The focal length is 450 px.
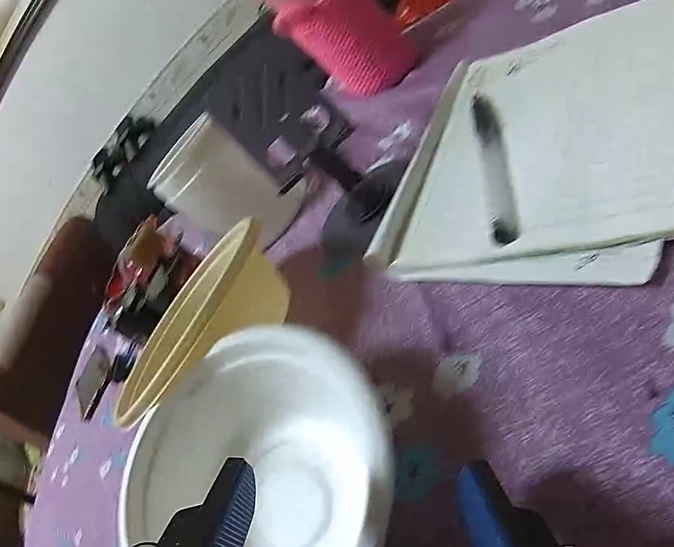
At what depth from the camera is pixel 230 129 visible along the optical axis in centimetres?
25.6

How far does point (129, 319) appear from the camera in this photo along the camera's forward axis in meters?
0.399

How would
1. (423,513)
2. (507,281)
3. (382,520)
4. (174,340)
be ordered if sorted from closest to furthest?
1. (382,520)
2. (423,513)
3. (507,281)
4. (174,340)

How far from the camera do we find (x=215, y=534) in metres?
0.080

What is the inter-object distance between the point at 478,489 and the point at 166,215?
162.2 centimetres

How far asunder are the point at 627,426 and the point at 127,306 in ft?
1.340

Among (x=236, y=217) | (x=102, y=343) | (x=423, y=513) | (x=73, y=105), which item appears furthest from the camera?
(x=73, y=105)

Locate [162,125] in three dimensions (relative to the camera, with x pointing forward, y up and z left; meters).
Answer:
(1.488, 0.552, 0.623)

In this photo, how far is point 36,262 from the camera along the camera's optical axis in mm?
2001

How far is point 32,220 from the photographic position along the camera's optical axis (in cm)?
183.4

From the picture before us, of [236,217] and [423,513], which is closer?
[423,513]

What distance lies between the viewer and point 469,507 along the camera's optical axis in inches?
3.75

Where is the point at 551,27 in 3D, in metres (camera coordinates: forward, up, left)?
(0.257, 0.179, -0.144)

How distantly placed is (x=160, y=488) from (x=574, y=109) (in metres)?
0.266

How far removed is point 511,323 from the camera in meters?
0.164

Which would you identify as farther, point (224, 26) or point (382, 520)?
point (224, 26)

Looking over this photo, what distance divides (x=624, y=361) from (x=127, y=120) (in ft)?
5.873

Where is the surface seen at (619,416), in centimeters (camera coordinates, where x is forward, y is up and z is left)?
(11.3, -4.1, -8.7)

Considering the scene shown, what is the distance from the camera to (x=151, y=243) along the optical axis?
33.4 centimetres

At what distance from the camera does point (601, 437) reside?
0.373 ft

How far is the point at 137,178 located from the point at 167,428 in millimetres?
1518

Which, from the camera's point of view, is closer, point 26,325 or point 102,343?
point 102,343

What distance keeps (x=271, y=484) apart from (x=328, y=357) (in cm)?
6.5
